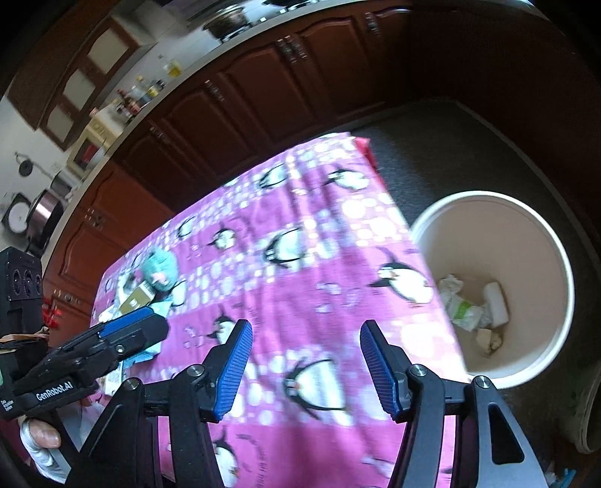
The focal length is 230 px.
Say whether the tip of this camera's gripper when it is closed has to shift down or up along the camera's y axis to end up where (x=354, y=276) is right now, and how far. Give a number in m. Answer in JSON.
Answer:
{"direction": "up", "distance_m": 0.029}

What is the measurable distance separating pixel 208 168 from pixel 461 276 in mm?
1357

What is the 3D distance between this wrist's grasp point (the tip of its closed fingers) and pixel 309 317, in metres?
0.068

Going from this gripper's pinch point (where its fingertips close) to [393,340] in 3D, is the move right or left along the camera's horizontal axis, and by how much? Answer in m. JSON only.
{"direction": "right", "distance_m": 0.060}

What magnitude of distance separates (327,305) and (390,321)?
57 millimetres

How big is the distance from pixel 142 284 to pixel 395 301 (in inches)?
12.83

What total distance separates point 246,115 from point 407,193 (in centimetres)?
87.6

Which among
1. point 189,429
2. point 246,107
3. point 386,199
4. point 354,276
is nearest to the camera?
point 189,429

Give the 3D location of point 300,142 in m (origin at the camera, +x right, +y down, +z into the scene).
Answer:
(-0.014, -0.712, 1.186)

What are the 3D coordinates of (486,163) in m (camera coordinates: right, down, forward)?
(0.812, -0.459, 0.707)

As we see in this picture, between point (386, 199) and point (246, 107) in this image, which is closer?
point (386, 199)

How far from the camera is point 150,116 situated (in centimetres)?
83.1

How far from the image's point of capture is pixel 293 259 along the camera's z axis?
0.776 feet

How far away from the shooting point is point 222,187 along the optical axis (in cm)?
39.0

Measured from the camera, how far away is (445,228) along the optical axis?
30.5 cm

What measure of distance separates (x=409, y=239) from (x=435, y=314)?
0.076 metres

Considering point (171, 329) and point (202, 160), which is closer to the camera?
point (171, 329)

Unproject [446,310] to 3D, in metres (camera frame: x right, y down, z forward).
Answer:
(0.300, 0.090, 0.412)

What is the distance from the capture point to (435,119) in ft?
3.072

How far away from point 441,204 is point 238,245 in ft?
0.928

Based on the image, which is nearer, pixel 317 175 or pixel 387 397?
pixel 387 397

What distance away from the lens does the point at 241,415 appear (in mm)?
169

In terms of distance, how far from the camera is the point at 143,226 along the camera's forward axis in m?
1.150

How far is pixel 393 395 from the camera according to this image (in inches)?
2.68

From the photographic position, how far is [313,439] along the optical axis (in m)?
0.124

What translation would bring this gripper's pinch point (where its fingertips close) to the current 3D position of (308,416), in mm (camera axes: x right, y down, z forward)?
(3, 69, 11)

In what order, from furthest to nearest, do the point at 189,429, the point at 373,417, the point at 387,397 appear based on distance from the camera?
1. the point at 373,417
2. the point at 387,397
3. the point at 189,429
